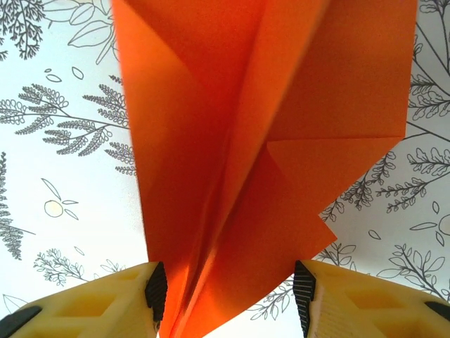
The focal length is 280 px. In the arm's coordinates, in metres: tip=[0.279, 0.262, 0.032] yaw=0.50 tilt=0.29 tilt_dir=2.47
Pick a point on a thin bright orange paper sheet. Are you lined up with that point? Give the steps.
Thin bright orange paper sheet: pixel (264, 103)
Spot straight below the gripper: (232, 262)
Offset right in the picture ≈ 0.011 m
Offset up in the picture ≈ 0.056 m
Picture right, in the arm's axes = (cos(yaw), sin(yaw)) = (cos(0.50), sin(0.50)) = (0.878, 0.479)
Picture up, in the arm's axes = (-sin(yaw), cos(yaw)) = (-0.479, 0.878)
Move = offset right × picture right + offset up × picture up = 0.011 × (0.878, 0.479) + 0.056 × (-0.479, 0.878) = (-0.017, 0.054) m
Goal = tip + move = (0.279, 0.262) + (-0.017, 0.054) = (0.262, 0.316) m
Distance to move = √((-0.017)² + 0.054²) = 0.057 m
Lined up (within 0.02 m)? 0.057 ≥ 0.02, so no
